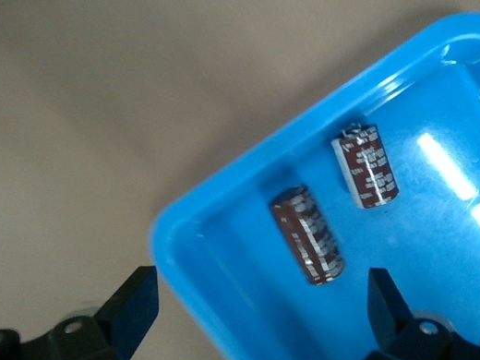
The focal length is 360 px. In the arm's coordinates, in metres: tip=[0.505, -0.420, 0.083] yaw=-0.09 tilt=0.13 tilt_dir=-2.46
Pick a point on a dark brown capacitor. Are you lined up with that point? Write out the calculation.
Dark brown capacitor: at (302, 223)
Spot straight below the gripper: (278, 231)
Gap right in the picture ≈ 0.015 m
Gap up in the picture ≈ 0.007 m
Picture right, in the arm's axes = (cos(yaw), sin(yaw)) = (cos(-0.09), sin(-0.09)) = (0.996, -0.090)
Picture up, in the arm's axes = (-sin(yaw), cos(yaw)) = (0.090, 0.996)
Move = gap right × picture right + gap up × picture up = 0.015 × (0.996, -0.090) + 0.007 × (0.090, 0.996) = (0.016, 0.006) m
Target = tip + move = (0.505, -0.420) + (0.016, 0.006) = (0.521, -0.414) m
Distance to move = √(0.016² + 0.006²) = 0.017 m
Lined up (within 0.02 m)? 0.017 < 0.02, so yes
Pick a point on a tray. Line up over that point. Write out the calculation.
Tray: at (476, 237)
Spot straight below the gripper: (278, 231)
Gap right in the picture ≈ 0.132 m
Gap up in the picture ≈ -0.013 m
Picture right, in the arm's axes = (cos(yaw), sin(yaw)) = (cos(-0.09), sin(-0.09)) = (0.996, -0.090)
Picture up, in the arm's axes = (-sin(yaw), cos(yaw)) = (0.090, 0.996)
Move = gap right × picture right + gap up × picture up = 0.132 × (0.996, -0.090) + (-0.013) × (0.090, 0.996) = (0.130, -0.025) m
Target = tip + move = (0.505, -0.420) + (0.130, -0.025) = (0.635, -0.445) m
Distance to move = √(0.130² + (-0.025)²) = 0.132 m
Lined up before the move (within 0.02 m)? 0.132 ≥ 0.02, so no
